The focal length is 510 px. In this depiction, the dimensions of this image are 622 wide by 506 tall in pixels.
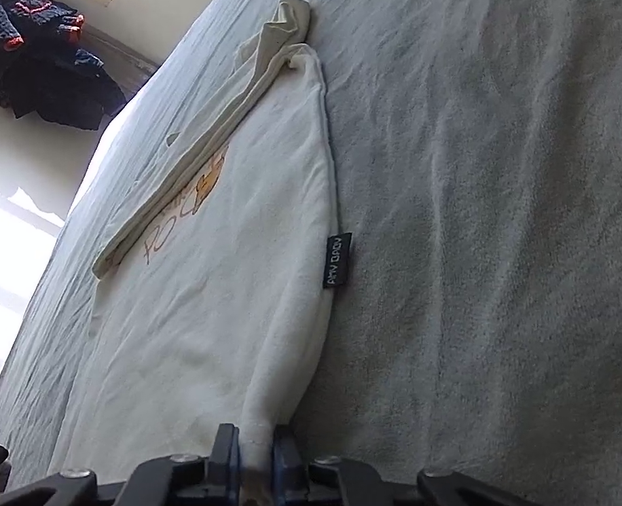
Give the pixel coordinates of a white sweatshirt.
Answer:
(206, 299)

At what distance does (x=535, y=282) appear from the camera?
13.8 cm

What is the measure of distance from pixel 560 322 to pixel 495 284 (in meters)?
0.029

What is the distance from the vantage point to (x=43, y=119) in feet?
8.330

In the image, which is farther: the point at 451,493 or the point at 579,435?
the point at 579,435

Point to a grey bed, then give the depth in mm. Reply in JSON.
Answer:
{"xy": [553, 204], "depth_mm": 144}

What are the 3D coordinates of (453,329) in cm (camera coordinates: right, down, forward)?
(4.5, 2.3, 15.5)

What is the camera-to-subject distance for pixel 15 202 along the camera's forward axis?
2.218 metres

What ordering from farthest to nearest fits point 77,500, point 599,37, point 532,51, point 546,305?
point 532,51 → point 599,37 → point 546,305 → point 77,500

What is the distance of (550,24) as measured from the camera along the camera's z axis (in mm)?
179

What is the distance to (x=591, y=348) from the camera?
4.47 inches

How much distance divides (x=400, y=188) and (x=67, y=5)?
2.953 m

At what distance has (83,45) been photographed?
2.539 metres

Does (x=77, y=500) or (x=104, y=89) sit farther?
(x=104, y=89)

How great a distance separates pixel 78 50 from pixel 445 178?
271.8 cm

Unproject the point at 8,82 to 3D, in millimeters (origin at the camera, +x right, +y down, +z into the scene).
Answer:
(-1594, -983, 2273)

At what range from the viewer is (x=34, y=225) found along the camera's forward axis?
2.234 metres

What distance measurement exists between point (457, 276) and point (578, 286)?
0.046 m

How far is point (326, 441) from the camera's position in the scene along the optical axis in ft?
0.549
